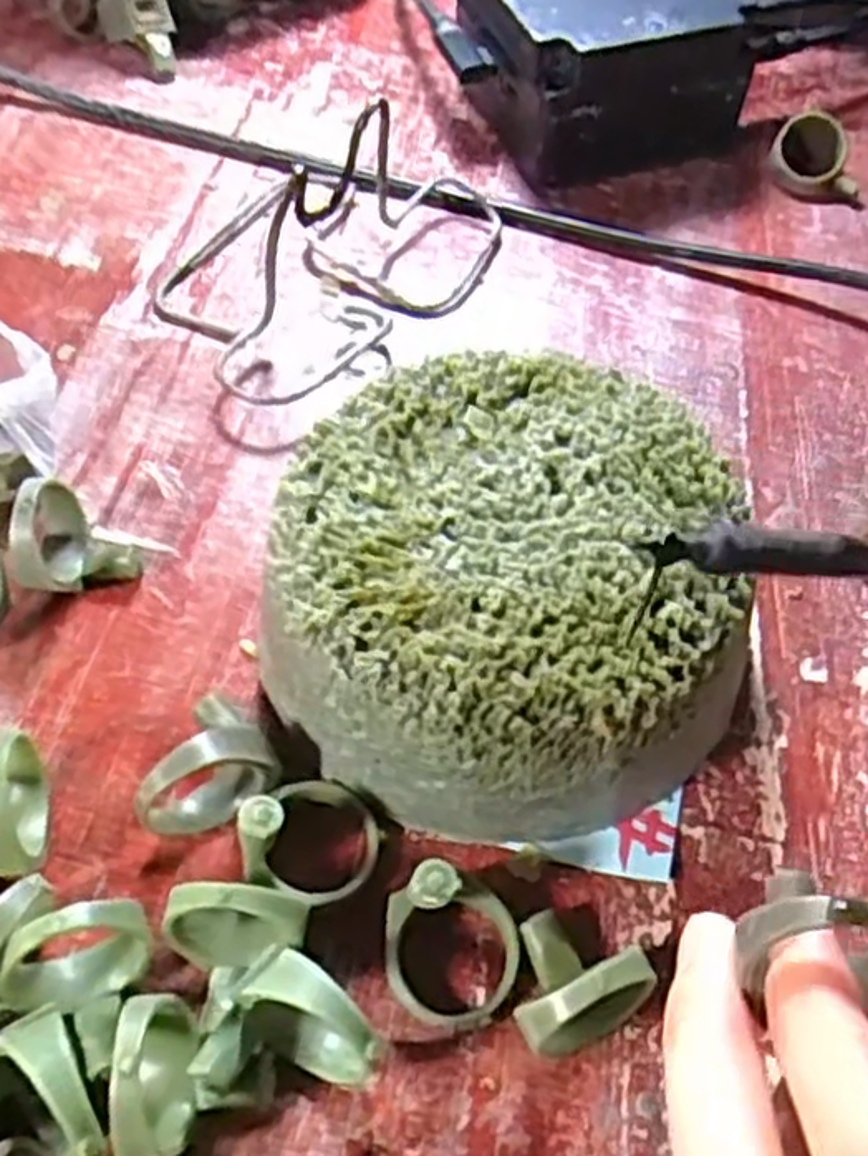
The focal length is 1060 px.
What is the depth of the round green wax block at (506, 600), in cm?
23.5
